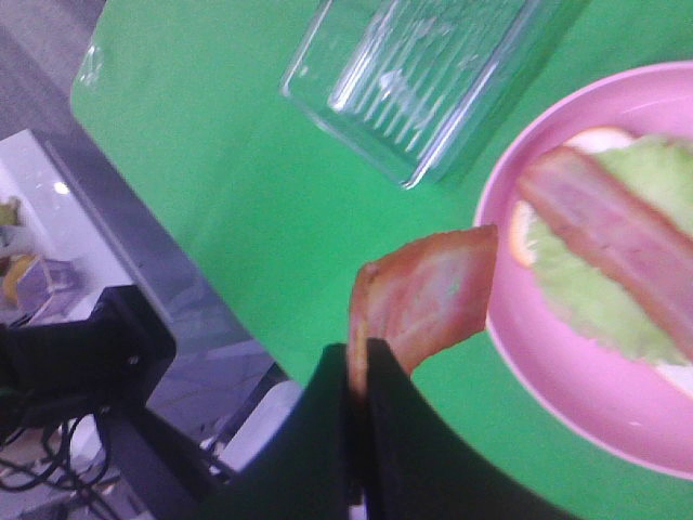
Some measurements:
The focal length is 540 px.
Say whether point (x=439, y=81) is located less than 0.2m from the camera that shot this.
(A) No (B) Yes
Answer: A
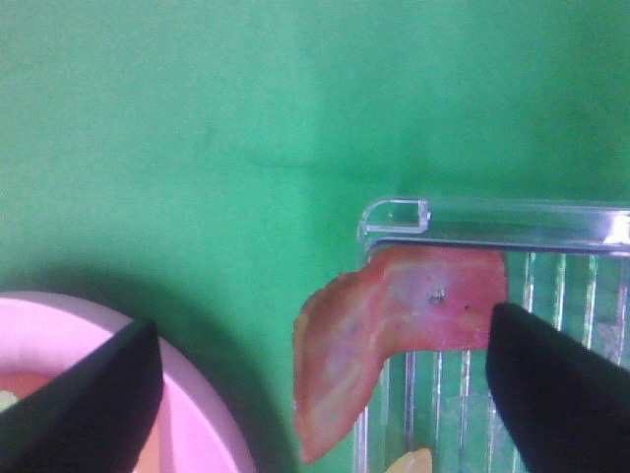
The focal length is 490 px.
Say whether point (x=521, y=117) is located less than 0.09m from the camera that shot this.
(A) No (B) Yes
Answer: A
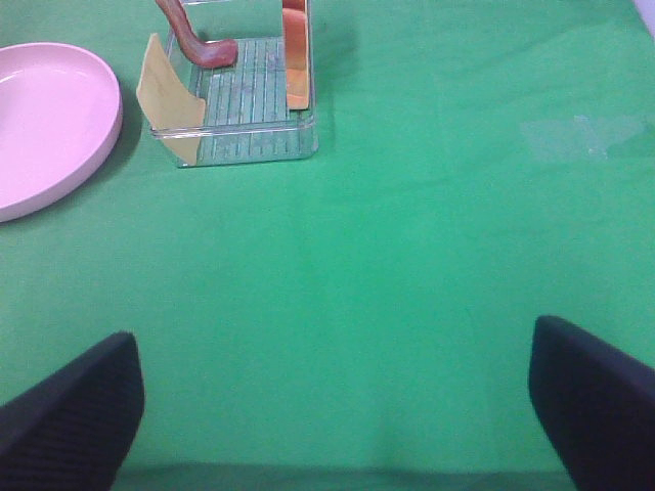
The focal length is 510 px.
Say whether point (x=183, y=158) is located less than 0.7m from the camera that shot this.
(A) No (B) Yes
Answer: B
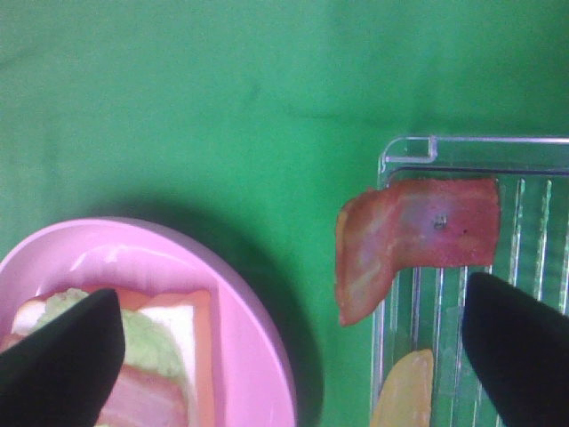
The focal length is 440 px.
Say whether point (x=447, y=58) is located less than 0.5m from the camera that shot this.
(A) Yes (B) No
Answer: A
